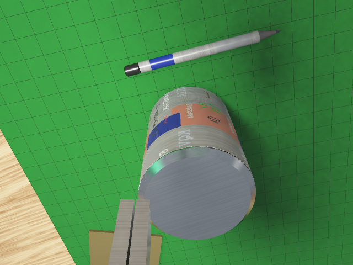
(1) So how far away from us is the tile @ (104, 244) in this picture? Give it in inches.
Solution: 14.0in
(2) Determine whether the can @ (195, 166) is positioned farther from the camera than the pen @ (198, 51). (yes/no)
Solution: no
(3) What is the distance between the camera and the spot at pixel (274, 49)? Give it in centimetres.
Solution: 25.2cm
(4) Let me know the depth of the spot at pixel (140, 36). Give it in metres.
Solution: 0.246m
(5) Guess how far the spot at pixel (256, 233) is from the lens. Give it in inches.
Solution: 13.9in
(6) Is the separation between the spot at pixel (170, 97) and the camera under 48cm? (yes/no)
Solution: yes
